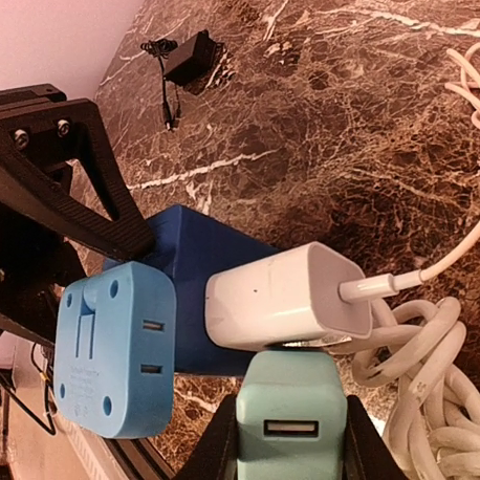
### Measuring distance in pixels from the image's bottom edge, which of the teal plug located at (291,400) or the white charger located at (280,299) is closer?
the teal plug

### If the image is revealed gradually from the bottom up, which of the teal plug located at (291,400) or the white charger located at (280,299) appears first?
the teal plug

